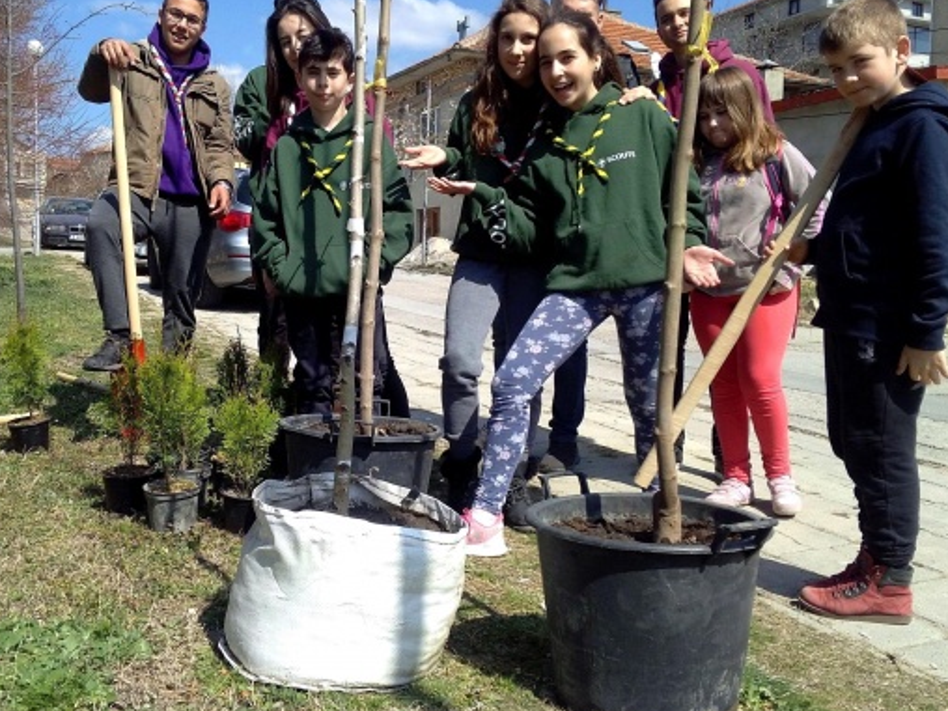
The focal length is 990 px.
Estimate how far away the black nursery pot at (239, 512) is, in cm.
359.8
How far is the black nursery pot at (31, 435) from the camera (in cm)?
467.4
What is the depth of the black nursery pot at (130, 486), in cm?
377.3
